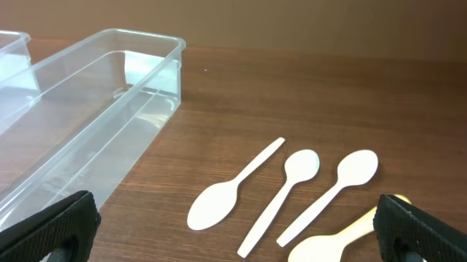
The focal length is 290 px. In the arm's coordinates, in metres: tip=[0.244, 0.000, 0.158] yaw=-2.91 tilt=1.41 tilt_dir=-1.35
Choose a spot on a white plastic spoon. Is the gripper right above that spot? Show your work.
White plastic spoon: pixel (357, 167)
Spot straight below the gripper: below the picture
Offset right in the picture ≈ 0.152 m
Offset up in the picture ≈ 0.178 m
Picture right, in the arm's axes = (cos(yaw), sin(yaw)) = (cos(-2.91), sin(-2.91)) = (-0.973, -0.230)
Picture up, in the arm's axes = (-sin(yaw), cos(yaw)) = (0.230, -0.973)
Move = offset right × picture right + offset up × picture up = 0.152 × (-0.973, -0.230) + 0.178 × (0.230, -0.973) = (-0.107, -0.208) m
New position = tip + move = (0.244, 0.000) + (-0.107, -0.208) = (0.137, -0.208) m
Length of the move = √((-0.107)² + (-0.208)²) = 0.234 m
Lined up (within 0.02 m)? 0.234 ≥ 0.02, so no
